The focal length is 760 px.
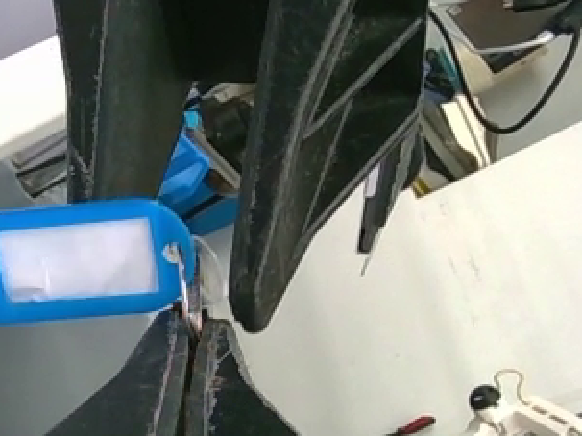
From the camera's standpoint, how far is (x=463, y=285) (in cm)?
245.8

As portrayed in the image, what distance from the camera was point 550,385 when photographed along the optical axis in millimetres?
2200

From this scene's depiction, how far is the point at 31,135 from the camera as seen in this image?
44.6cm

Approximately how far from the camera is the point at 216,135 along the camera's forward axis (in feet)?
4.78

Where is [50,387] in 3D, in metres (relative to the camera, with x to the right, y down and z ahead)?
(-0.224, 0.158, 0.685)

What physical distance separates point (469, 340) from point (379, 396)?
1.074 feet

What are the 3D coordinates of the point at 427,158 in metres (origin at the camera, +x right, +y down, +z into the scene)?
(0.483, -0.211, 2.773)

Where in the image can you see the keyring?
[66,267]

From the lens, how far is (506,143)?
279.4cm

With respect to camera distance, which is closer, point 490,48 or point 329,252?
point 490,48

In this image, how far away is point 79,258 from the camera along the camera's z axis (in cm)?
12.3

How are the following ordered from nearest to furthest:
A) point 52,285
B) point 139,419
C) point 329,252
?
point 139,419
point 52,285
point 329,252

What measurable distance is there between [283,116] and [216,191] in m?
1.63

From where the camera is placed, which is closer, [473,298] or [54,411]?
[54,411]

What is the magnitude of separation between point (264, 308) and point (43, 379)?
0.59 metres

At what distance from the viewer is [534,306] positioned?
7.632 feet

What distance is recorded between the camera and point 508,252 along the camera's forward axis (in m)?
2.45

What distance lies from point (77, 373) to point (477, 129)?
2.28m
